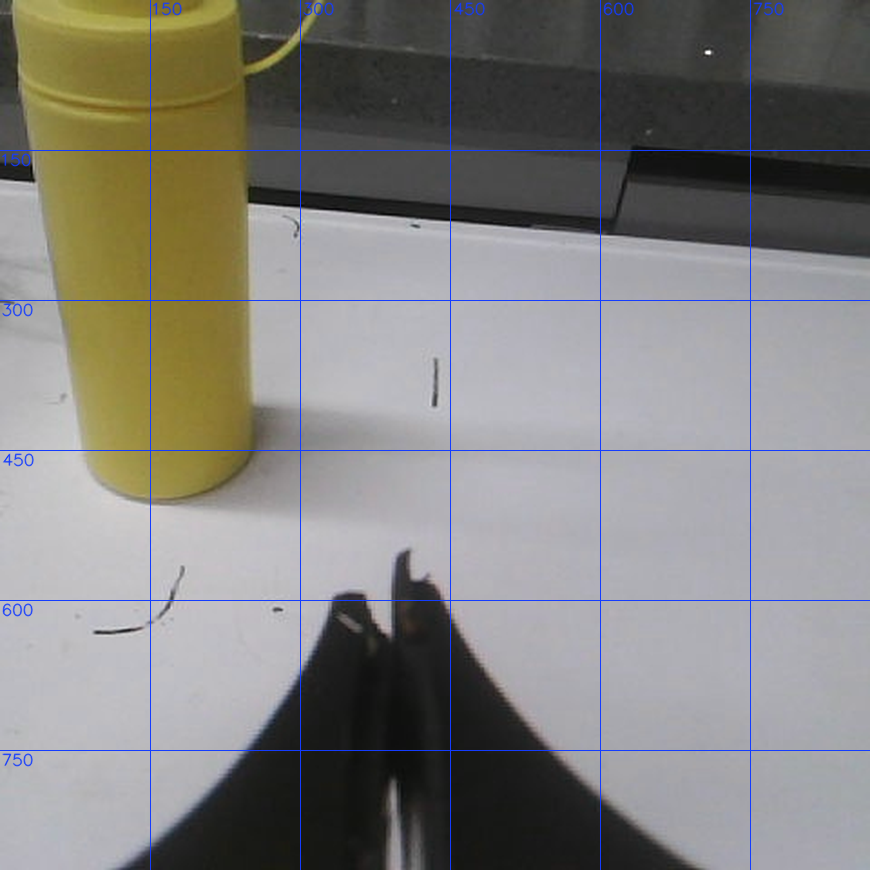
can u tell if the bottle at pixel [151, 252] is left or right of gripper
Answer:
Left
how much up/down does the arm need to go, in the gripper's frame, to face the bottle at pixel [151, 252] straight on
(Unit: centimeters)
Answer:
Up by 2.4 cm
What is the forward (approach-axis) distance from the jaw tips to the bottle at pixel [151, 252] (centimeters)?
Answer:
16.0 cm
